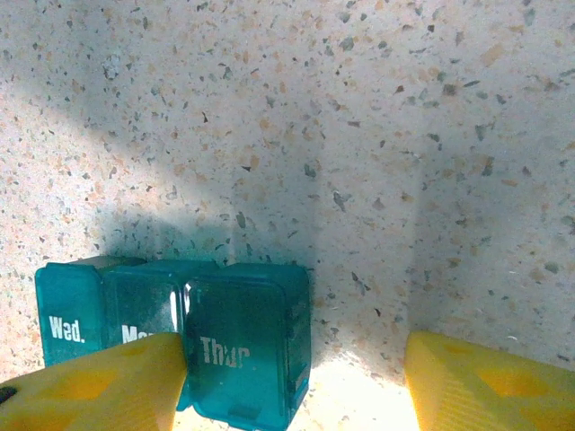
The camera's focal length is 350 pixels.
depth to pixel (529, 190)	8.2 cm
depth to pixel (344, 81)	9.5 cm
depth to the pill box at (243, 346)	8.6 cm
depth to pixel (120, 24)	12.0 cm
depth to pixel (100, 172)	12.9 cm
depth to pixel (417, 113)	8.9 cm
